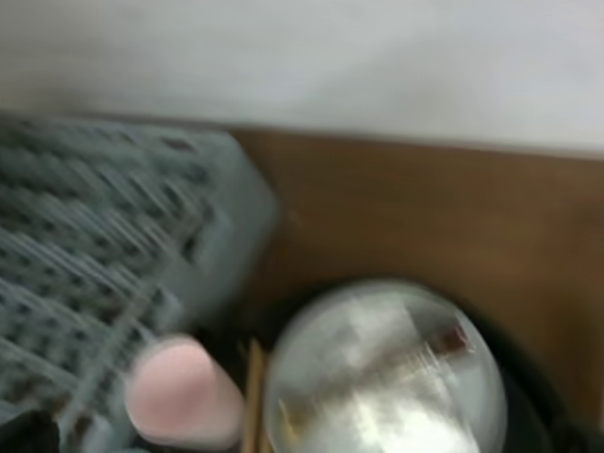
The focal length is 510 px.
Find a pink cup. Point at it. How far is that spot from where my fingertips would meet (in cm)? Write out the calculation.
Where the fingertips would meet: at (298, 439), depth ~ 9.5 cm
Pink cup: at (183, 394), depth ~ 40.2 cm
Forward = object depth - fingertip depth = 40.2 - 9.5 = 30.7 cm
Right of the fingertips ~ -9.1 cm
Down from the fingertips ~ 7.7 cm
Total distance = sqrt(forward**2 + right**2 + down**2) = sqrt(30.7**2 + (-9.1)**2 + 7.7**2) = 32.9 cm
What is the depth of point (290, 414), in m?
0.428
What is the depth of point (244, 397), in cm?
46.1
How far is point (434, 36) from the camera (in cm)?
44.0
